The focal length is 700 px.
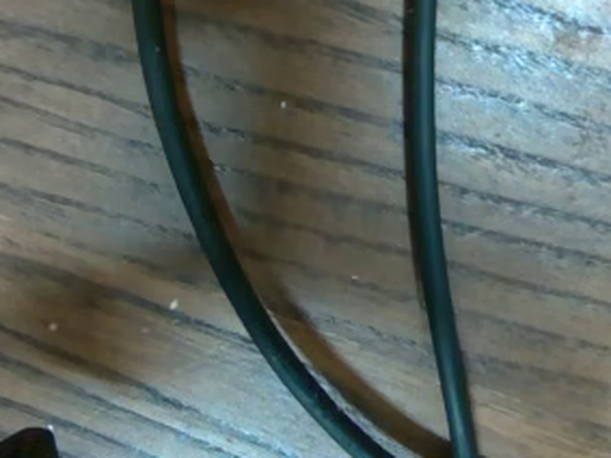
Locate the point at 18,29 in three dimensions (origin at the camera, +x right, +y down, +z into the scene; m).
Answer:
(-0.042, -0.029, 0.108)

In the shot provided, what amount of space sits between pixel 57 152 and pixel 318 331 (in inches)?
1.92

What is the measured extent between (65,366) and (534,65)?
0.088m

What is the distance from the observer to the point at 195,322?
0.116 metres

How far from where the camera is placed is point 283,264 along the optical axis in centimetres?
11.3

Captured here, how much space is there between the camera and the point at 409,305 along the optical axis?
11.3cm

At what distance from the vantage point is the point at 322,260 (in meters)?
0.112

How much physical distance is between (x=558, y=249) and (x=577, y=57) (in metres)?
0.031

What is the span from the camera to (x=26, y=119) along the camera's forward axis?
11.0cm

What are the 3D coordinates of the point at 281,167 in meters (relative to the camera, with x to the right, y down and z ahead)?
(-0.003, -0.010, 0.110)

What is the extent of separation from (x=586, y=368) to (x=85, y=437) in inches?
3.32

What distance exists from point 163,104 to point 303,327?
0.041 meters

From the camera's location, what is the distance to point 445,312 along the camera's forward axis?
11.2 cm

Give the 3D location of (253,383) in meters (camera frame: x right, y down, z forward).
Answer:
(-0.008, 0.025, 0.117)

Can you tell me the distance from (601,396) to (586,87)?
52mm

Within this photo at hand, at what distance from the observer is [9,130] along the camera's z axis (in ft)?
0.363

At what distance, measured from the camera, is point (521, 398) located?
116 mm

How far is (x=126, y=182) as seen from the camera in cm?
11.1
